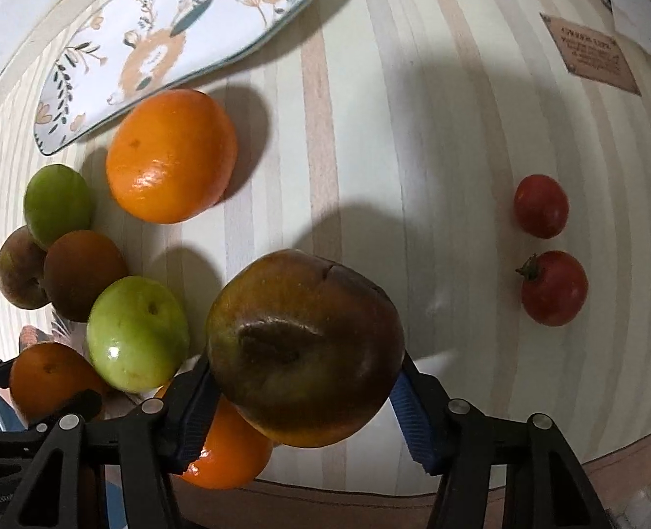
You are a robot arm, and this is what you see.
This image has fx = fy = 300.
The actual distance between the striped table at (405, 105) and the dark bruised apple at (303, 347) is close to 11.4 cm.
The actual distance between the floral oval plate at (256, 7) and the spot at pixel (373, 350) is close to 19.0 cm.
The actual distance between the spot at pixel (482, 90) and the spot at pixel (195, 311) is close to 18.5 cm.
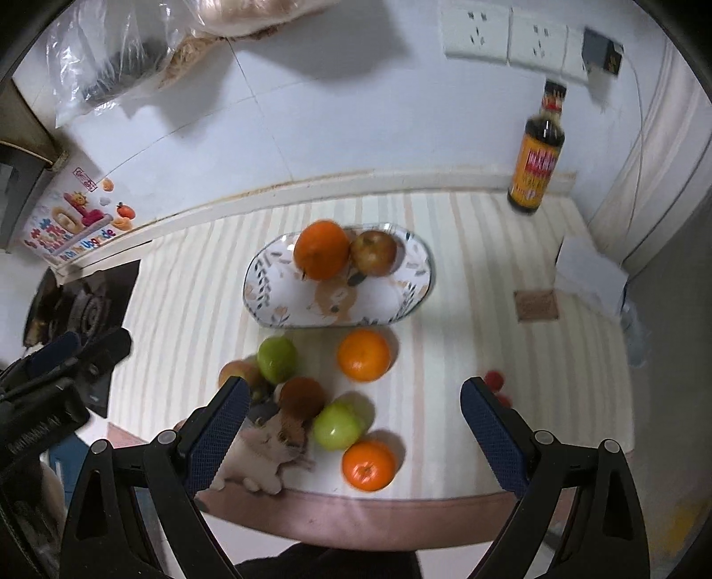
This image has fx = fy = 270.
The actual distance between the green apple at (277, 358) and the spot at pixel (269, 479) is close to 17.1 cm.
The actual distance between the striped desk at (467, 267) and the brownish apple at (374, 253) is close to 14.5 cm.
The actual distance between the smaller orange at (364, 355) and the dark sauce bottle at (537, 165) is close to 36.8 cm.
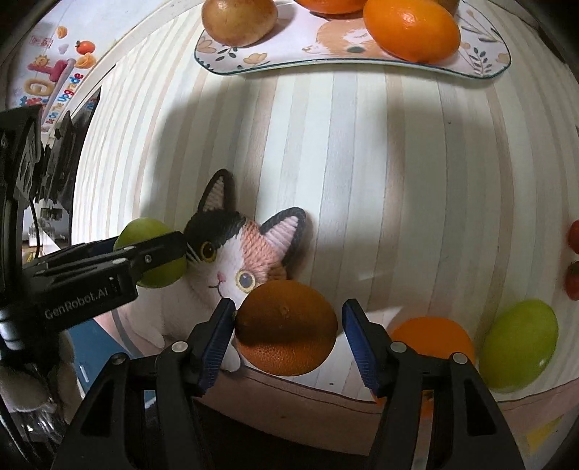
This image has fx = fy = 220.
The actual distance between the spot at pixel (140, 174) and the orange at (286, 327) is close to 21.5 cm.
The actual distance between the spot at pixel (187, 235) and the spot at pixel (205, 207) is close to 2.7 cm.
The actual distance between the spot at pixel (206, 287) and the spot at pixel (415, 113) is close to 19.2 cm.
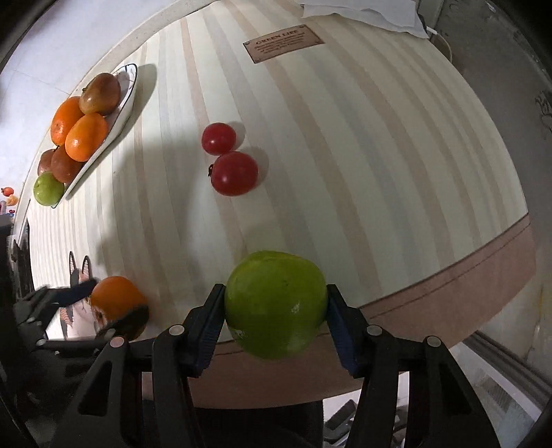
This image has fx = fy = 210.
The actual distance between the striped mat at (345, 155) and the spot at pixel (218, 107) is close to 10.6 cm.
The actual distance between the spot at pixel (166, 223) and the spot at pixel (449, 177) is close to 21.1 cm.
The actual distance between the spot at pixel (239, 160) and the spot at pixel (311, 366) is close to 13.9 cm.
